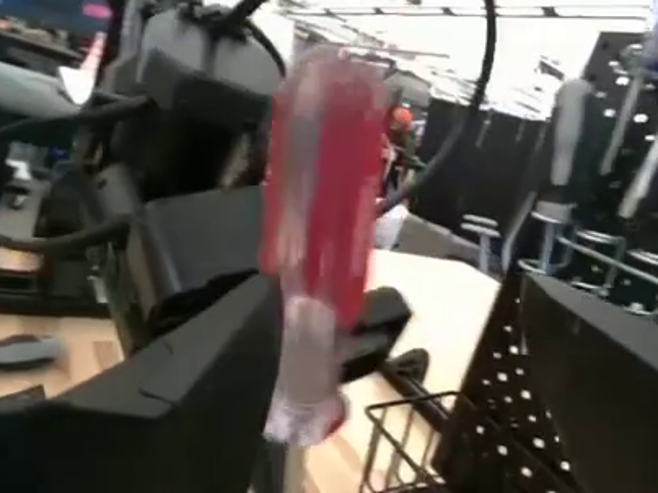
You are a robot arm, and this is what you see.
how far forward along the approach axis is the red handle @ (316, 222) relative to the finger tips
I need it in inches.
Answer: About 0.3in
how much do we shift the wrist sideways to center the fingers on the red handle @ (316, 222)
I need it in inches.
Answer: Left: 0.8in
